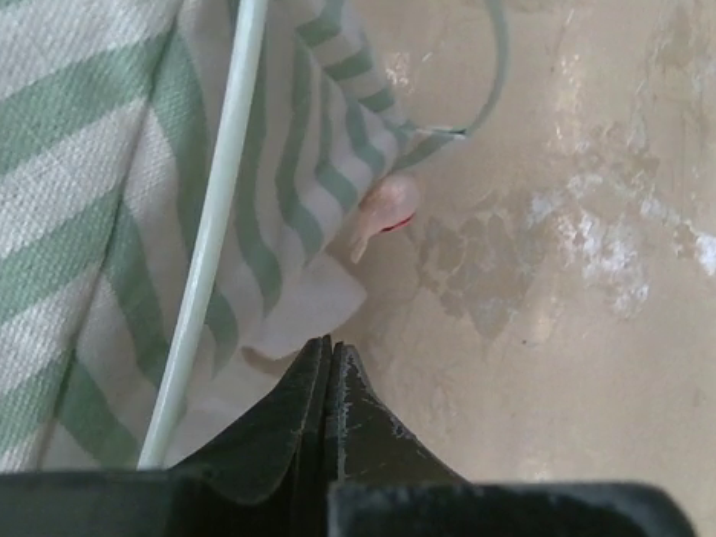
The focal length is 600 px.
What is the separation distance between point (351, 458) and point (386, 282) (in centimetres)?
33.9

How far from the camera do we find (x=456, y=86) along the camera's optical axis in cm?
41.5

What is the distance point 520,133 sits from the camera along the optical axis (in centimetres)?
39.5

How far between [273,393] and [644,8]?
384 millimetres

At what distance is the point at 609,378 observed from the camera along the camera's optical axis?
358 millimetres

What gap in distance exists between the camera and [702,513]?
0.333m

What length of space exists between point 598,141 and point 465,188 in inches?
3.52

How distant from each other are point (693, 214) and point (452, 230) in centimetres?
14.7

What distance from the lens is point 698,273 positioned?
34.7cm

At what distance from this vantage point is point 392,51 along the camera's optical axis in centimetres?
43.6

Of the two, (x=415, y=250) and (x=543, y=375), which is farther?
(x=415, y=250)

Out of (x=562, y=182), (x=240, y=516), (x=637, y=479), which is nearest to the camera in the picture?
(x=240, y=516)

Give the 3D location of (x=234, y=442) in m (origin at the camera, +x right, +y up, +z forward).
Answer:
(-0.018, -0.025, 0.086)

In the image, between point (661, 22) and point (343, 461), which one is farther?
point (661, 22)

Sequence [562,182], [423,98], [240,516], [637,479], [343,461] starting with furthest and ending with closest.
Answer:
[423,98], [562,182], [637,479], [343,461], [240,516]

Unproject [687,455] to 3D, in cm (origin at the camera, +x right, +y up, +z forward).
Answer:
(18.9, -10.7, 33.9)

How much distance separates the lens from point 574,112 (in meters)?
0.384

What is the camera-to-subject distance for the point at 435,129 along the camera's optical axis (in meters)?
0.412

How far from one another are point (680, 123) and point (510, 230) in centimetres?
12.1

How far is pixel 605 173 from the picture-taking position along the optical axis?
373 millimetres

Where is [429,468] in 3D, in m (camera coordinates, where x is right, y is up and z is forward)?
(0.009, -0.026, 0.077)

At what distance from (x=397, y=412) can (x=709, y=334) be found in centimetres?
19.7
